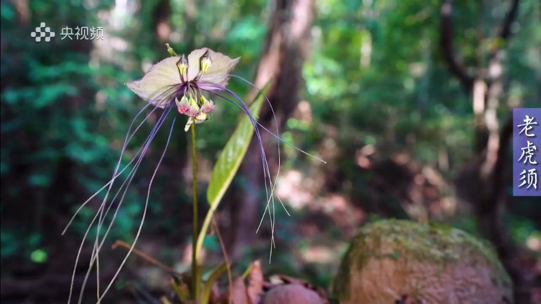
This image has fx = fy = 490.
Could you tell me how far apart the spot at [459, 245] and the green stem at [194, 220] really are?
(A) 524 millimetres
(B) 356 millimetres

(B) 356 millimetres

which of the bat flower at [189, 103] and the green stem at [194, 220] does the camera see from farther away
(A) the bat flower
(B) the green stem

(B) the green stem

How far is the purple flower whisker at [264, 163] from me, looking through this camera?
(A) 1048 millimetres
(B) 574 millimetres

(B) 574 millimetres

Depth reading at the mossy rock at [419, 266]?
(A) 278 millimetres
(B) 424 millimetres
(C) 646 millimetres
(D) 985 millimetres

(C) 646 millimetres

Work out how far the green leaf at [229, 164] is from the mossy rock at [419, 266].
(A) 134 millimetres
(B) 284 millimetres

(B) 284 millimetres

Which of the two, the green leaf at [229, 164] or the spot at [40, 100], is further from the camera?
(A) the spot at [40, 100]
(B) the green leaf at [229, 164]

(A) the spot at [40, 100]

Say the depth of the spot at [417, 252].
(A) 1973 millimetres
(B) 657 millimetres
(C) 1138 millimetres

(B) 657 millimetres

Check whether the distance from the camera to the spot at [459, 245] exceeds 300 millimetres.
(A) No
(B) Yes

(B) Yes

